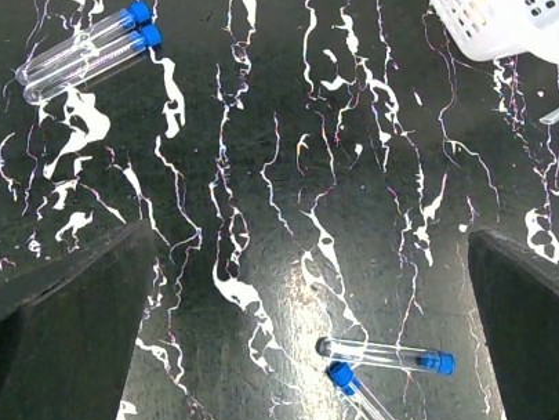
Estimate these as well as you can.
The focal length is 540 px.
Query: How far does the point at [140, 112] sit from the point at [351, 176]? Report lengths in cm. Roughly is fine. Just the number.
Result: 14
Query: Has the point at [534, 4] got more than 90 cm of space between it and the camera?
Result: No.
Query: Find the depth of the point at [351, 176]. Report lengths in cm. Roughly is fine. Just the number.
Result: 36
